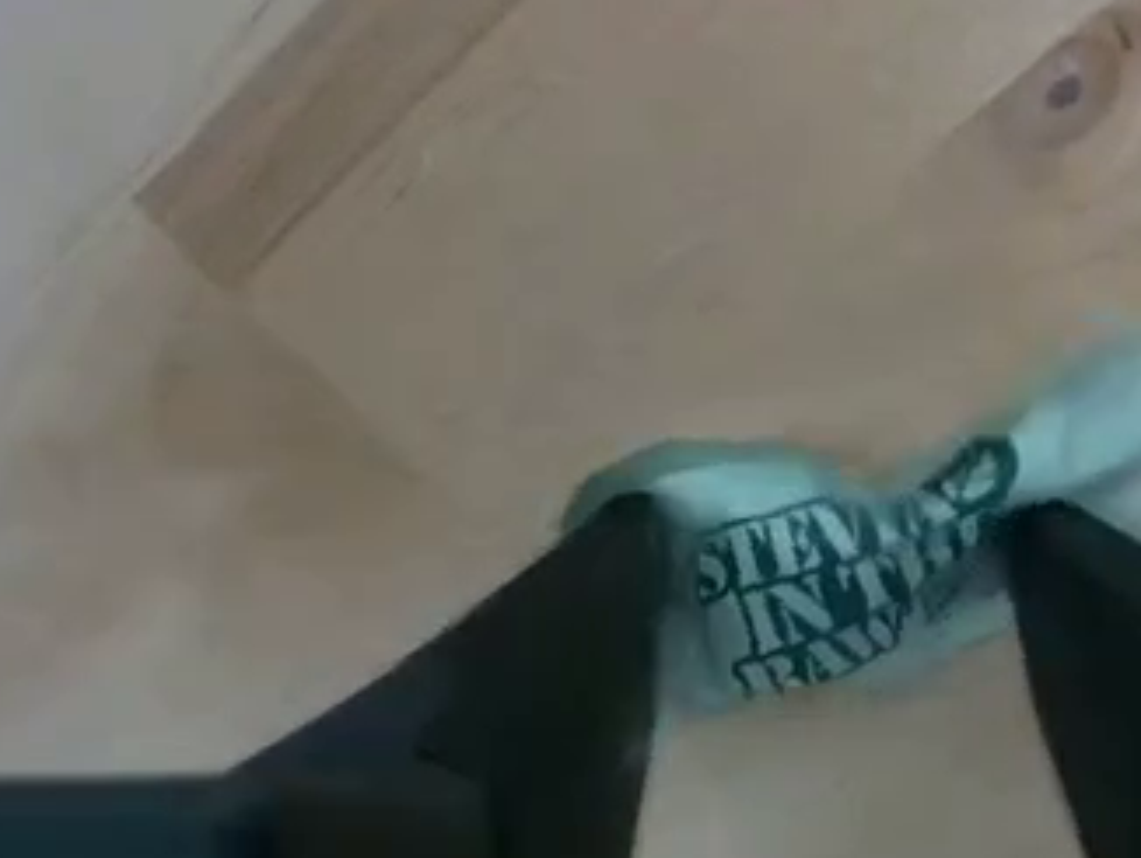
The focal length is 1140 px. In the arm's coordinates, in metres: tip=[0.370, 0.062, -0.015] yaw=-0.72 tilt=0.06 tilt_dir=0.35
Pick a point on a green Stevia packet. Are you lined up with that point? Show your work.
Green Stevia packet: at (887, 558)
Spot straight below the gripper: (842, 545)
Offset right in the image ≈ 0.004 m
Offset up in the image ≈ 0.000 m
Image right, in the arm's axes = (cos(yaw), sin(yaw)) = (cos(-0.72), sin(-0.72)) = (0.752, -0.659)
Image up, in the arm's axes = (-sin(yaw), cos(yaw)) = (0.659, 0.752)
Move = offset right · image right + offset up · image up = 0.004 · (0.752, -0.659) + 0.000 · (0.659, 0.752) = (0.003, -0.003) m
New position = tip + move = (0.370, 0.062) + (0.003, -0.003) = (0.373, 0.059) m
Distance to move = √(0.003² + (-0.003)²) = 0.004 m
Lined up (within 0.02 m)? 0.004 < 0.02, so yes
